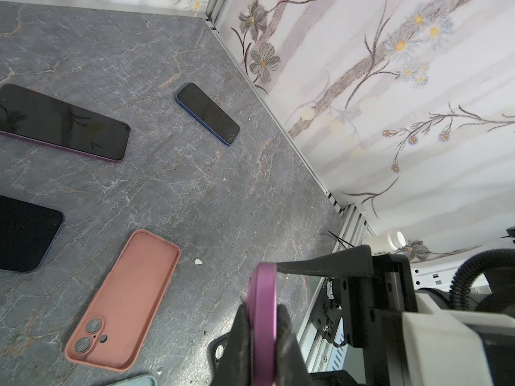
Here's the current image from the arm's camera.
Question: Would the robot find the salmon-pink phone case @ x=108, y=335 narrow enough for its fingers, which open to 17 cm?
A) Yes B) No
Answer: A

Question: To get to the salmon-pink phone case @ x=108, y=335 in this view, which way must the blue-edged phone @ x=192, y=99 slide, left or right?
A) right B) left
Answer: B

Question: What horizontal direction, left or right, takes the blue-edged phone @ x=192, y=99 to the purple phone @ x=25, y=114 in this picture?
A) left B) right
Answer: A

Question: The salmon-pink phone case @ x=108, y=335 is the goal: which vertical direction on screen gets the blue-edged phone @ x=192, y=99 there?
A) down B) up
Answer: A

Question: quick one: in the image, would the purple phone @ x=25, y=114 go down or up to get to the salmon-pink phone case @ x=108, y=335?
A) down B) up
Answer: A

Question: does moving the blue-edged phone @ x=192, y=99 to the salmon-pink phone case @ x=108, y=335 mean bringing it closer to the camera or farther from the camera?
A) farther B) closer
Answer: B

